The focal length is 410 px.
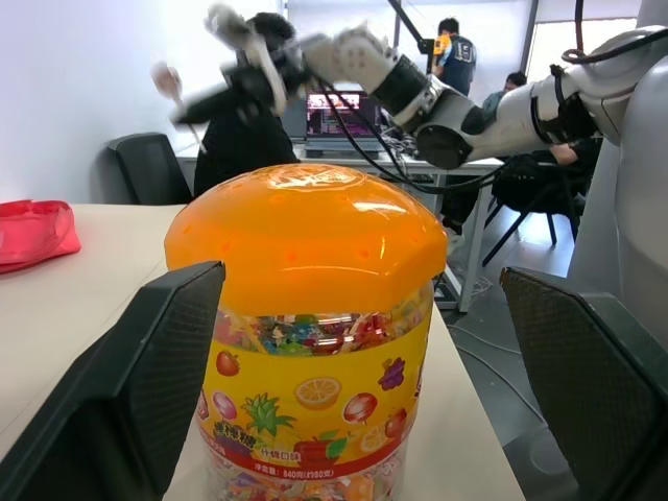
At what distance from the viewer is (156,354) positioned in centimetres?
6.3

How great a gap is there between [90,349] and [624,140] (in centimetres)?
37.7

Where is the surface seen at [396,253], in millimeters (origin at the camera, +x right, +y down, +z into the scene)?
(24, 1, 161)

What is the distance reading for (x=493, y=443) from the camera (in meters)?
0.290

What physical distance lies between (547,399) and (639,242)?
0.287 metres

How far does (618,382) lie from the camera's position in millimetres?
62

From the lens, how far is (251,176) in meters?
0.201

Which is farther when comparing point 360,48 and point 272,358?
point 360,48

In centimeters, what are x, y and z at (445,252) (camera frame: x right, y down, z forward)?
(4.9, 0.1, 18.5)

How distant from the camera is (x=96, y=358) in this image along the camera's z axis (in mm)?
60

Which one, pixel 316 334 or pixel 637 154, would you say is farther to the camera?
pixel 637 154

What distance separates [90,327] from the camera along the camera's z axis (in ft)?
1.384

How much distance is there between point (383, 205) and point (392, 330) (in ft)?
0.176

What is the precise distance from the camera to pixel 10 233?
57.2 cm

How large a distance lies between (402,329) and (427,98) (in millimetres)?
334

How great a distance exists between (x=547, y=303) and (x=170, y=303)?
72 millimetres

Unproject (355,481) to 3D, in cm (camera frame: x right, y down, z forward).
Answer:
(1.0, 10.9, 19.2)

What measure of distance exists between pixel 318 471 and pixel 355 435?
0.93 inches

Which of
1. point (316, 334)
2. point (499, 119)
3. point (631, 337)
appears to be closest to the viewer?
point (631, 337)

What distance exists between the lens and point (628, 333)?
6.5 cm

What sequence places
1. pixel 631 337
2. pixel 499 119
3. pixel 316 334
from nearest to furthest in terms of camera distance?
pixel 631 337, pixel 316 334, pixel 499 119

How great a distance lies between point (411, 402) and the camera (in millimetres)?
197
